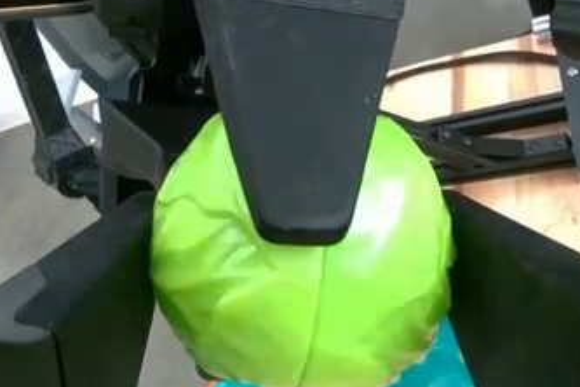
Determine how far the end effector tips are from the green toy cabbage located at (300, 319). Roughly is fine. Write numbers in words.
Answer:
One inch
